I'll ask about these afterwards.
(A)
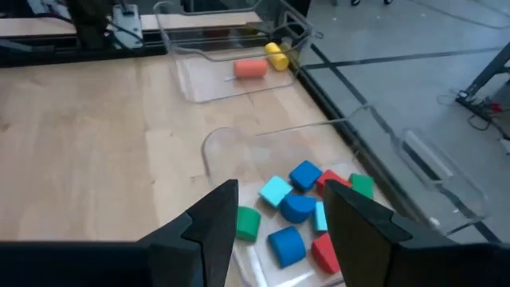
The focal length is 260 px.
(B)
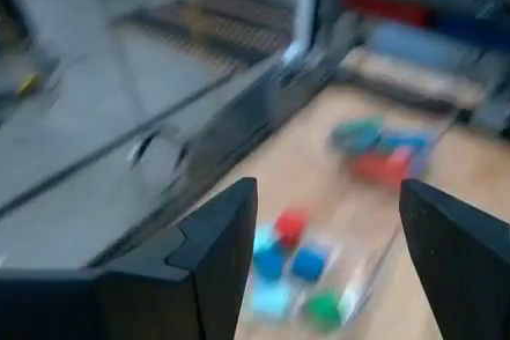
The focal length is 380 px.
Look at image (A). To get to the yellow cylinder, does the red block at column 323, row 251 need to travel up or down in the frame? up
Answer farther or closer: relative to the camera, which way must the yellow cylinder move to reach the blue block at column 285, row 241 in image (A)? closer
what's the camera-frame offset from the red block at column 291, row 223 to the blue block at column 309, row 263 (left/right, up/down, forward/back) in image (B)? 0.018 metres right, 0.033 metres down and 0.035 metres back
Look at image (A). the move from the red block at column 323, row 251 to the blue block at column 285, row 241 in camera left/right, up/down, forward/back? 0.040 metres left, 0.009 metres up and 0.004 metres forward
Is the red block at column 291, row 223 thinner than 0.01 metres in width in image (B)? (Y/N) N
